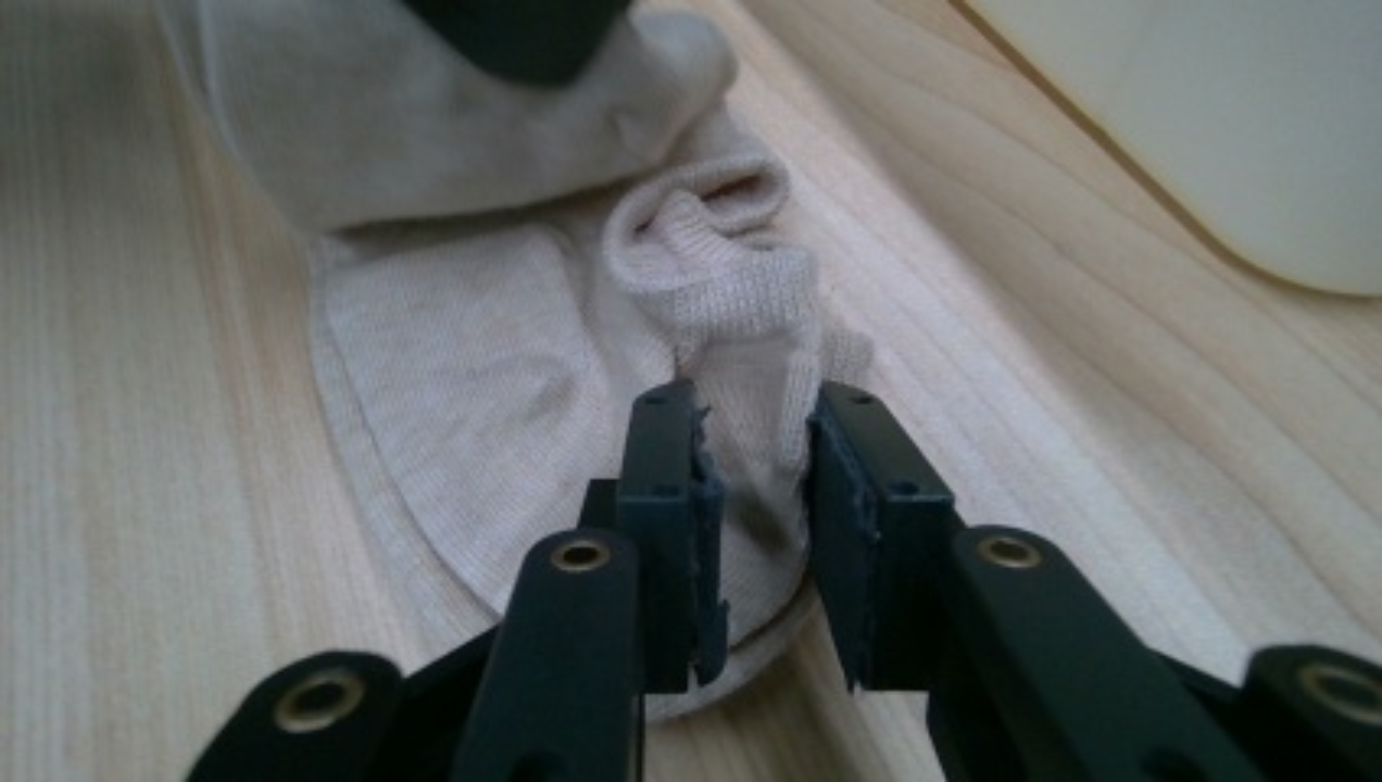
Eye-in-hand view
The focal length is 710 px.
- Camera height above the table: 111 millimeters
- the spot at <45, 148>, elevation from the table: 0 millimeters
